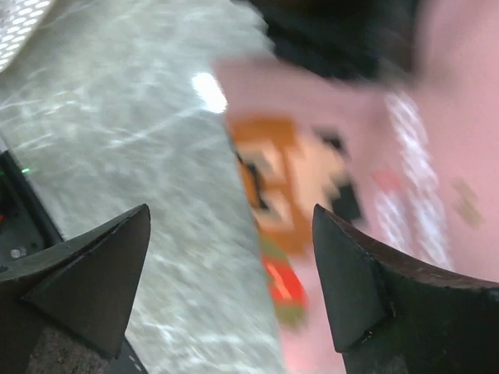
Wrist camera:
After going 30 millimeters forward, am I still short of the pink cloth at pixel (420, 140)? Yep.
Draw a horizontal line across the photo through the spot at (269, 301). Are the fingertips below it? Nope.
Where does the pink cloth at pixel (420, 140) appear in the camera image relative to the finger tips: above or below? Above.
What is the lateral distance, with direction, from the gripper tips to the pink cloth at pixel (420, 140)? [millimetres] right: 115
